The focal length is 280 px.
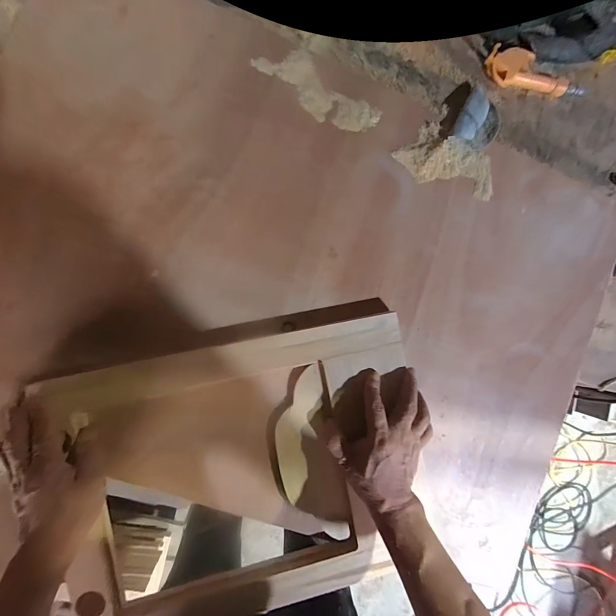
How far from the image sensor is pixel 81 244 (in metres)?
0.36

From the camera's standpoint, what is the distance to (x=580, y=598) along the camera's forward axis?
1.43 metres

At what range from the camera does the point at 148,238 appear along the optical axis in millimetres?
373

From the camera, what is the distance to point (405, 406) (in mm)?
360

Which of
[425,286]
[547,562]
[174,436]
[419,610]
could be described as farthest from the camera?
[547,562]

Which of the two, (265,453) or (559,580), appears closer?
(265,453)

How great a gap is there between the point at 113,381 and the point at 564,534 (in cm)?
205.5

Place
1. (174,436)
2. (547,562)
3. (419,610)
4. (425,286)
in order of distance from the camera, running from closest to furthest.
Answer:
(419,610) → (174,436) → (425,286) → (547,562)

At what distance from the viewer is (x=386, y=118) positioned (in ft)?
1.35

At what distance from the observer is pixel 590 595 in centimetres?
141.4

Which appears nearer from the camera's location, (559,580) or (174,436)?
(174,436)

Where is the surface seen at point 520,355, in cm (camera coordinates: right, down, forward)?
(32.7, 7.3, 43.1)

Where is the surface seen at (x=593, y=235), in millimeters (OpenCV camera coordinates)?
(446, -114, 438)

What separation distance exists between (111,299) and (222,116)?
28.6 cm

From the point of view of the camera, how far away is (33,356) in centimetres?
35.2

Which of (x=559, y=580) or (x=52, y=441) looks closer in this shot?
(x=52, y=441)

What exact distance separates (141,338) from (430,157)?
47.8 centimetres

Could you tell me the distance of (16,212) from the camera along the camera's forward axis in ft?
1.14

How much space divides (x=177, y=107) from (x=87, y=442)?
44.2 centimetres

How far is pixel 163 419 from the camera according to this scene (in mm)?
374

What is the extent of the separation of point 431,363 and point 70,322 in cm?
49.7

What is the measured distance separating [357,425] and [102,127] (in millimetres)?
510

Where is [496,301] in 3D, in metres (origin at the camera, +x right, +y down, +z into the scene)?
(0.284, -0.010, 0.423)
